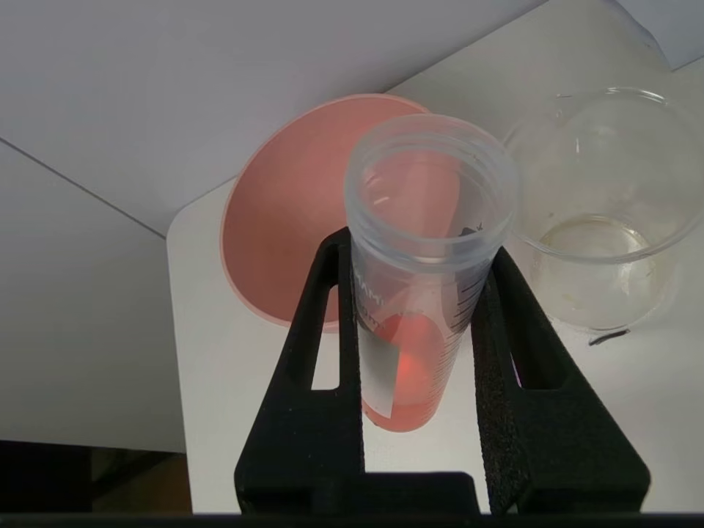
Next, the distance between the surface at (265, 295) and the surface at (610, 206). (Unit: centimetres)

Approximately 21.4 centimetres.

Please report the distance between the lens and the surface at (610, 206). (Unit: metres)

Looks like 0.277 metres.

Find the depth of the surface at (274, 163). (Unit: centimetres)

Approximately 31.7 centimetres.

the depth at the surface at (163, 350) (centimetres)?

About 62.0 centimetres.

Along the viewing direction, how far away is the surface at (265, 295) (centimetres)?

Estimated at 28.5 centimetres.

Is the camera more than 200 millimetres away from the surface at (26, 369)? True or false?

True.

